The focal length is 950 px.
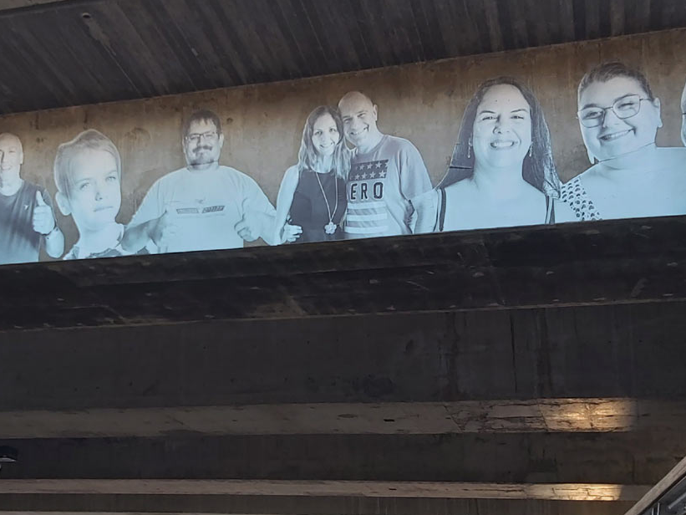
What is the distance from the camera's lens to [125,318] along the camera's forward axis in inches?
365

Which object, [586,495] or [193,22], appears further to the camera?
[586,495]

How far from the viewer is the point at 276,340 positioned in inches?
439

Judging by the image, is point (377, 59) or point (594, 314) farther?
point (594, 314)

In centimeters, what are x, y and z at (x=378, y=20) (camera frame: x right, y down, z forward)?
(27, -184, 754)

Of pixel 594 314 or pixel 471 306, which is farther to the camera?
pixel 594 314

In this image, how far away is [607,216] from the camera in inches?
280

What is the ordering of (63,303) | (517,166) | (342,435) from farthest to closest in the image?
(342,435) → (63,303) → (517,166)

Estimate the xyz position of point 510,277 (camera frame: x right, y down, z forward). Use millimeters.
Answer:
(1391, 169, 8125)

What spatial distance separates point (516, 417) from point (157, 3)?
642cm

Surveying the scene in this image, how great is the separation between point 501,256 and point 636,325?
3.47 meters

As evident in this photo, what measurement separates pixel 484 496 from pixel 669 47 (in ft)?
32.3

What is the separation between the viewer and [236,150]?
8115 mm

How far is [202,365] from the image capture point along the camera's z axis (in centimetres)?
1131

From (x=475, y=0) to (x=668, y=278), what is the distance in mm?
2772

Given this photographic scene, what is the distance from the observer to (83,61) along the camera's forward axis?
8.07 metres

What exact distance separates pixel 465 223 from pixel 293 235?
1364mm

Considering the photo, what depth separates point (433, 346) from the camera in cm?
1090

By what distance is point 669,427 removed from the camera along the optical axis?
1214 cm

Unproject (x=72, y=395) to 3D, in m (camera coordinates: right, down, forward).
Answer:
(-3.36, 1.71, 11.52)

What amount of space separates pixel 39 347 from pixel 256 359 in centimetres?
298

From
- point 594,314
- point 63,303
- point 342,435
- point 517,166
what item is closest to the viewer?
point 517,166

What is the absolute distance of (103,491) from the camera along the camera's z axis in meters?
16.7
